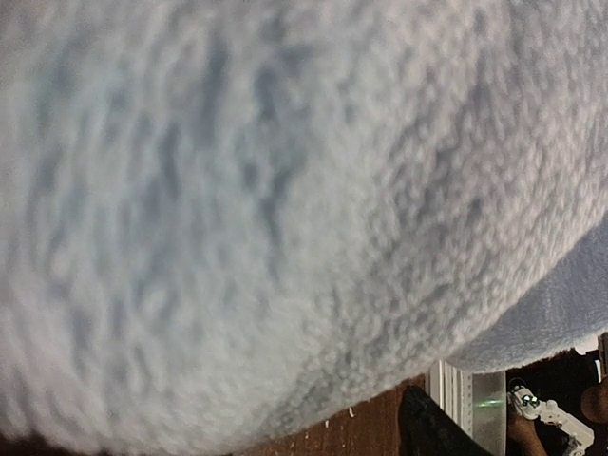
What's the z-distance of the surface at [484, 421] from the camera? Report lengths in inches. 14.7 inches
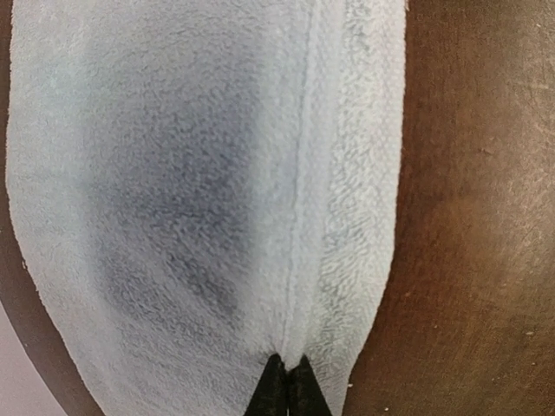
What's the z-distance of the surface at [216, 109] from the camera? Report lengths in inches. 2.8 inches
